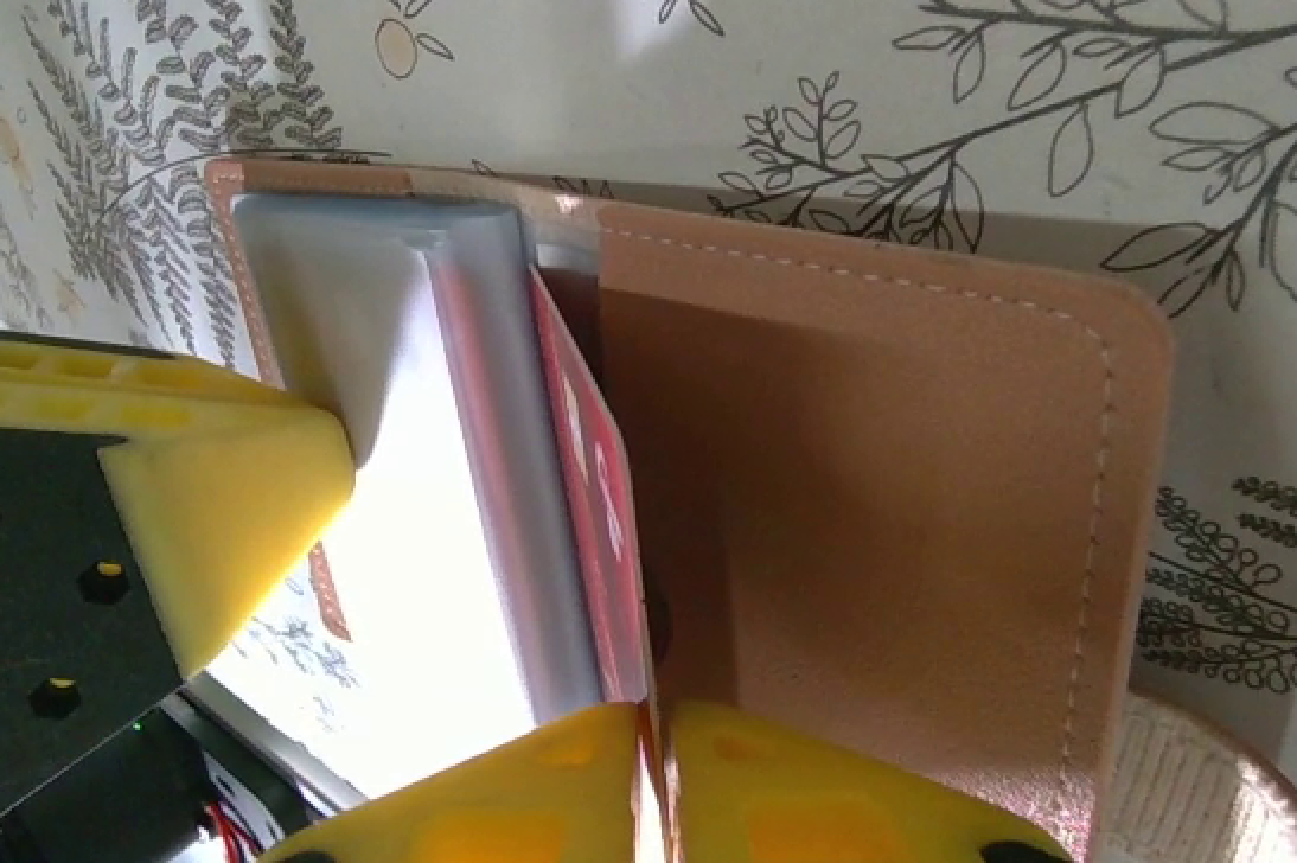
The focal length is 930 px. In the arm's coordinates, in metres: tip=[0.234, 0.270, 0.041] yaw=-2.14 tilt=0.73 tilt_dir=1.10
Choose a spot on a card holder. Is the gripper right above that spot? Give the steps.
Card holder: pixel (897, 446)
Going straight down, the gripper lands at: (803, 605)
Gap right in the picture ≈ 0.009 m
Gap up in the picture ≈ 0.026 m
Picture right, in the arm's axes = (cos(yaw), sin(yaw)) = (cos(-2.14), sin(-2.14)) = (-0.539, -0.842)
Picture up, in the arm's axes = (-sin(yaw), cos(yaw)) = (0.842, -0.539)
Move = gap right · picture right + gap up · picture up = 0.009 · (-0.539, -0.842) + 0.026 · (0.842, -0.539) = (0.017, -0.022) m
Goal = tip + move = (0.234, 0.270) + (0.017, -0.022) = (0.251, 0.248) m
Length of the move = √(0.017² + (-0.022)²) = 0.028 m
Lined up (within 0.02 m)? 0.028 ≥ 0.02, so no
